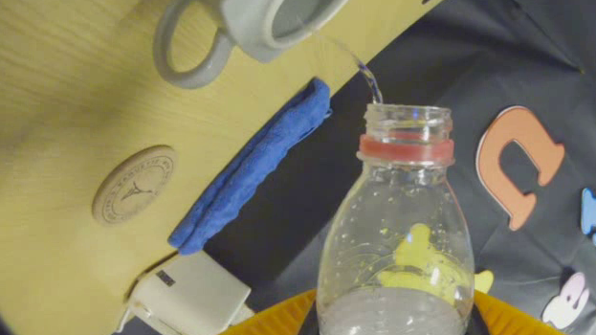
What distance is pixel (514, 17) from the camera at (inches)? Number only. Answer: 26.7
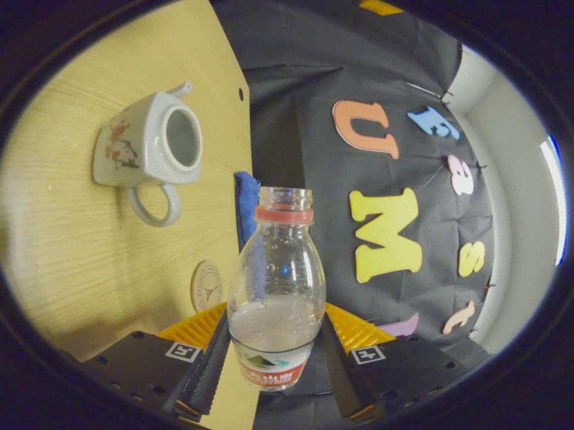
What distance is pixel (326, 240) from the camera at (inches)? Number only. Answer: 25.4
